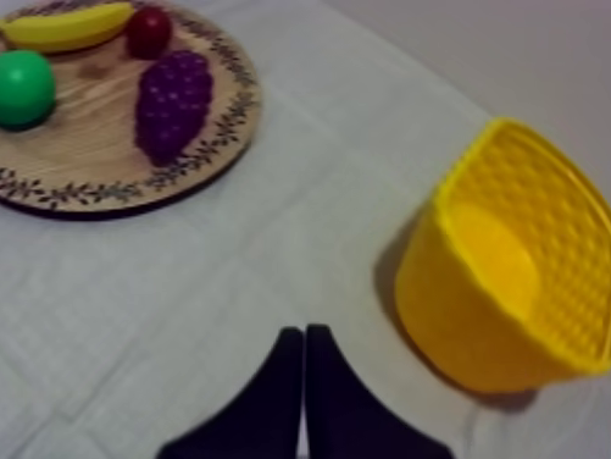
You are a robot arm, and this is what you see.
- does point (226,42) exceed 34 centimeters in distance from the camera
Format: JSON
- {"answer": true}
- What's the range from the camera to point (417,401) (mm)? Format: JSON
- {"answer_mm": 325}
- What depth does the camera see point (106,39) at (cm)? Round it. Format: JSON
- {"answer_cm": 41}
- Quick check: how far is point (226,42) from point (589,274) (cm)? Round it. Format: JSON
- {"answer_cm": 43}
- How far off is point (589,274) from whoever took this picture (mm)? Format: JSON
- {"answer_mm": 384}
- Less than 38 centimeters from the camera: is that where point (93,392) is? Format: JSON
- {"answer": true}
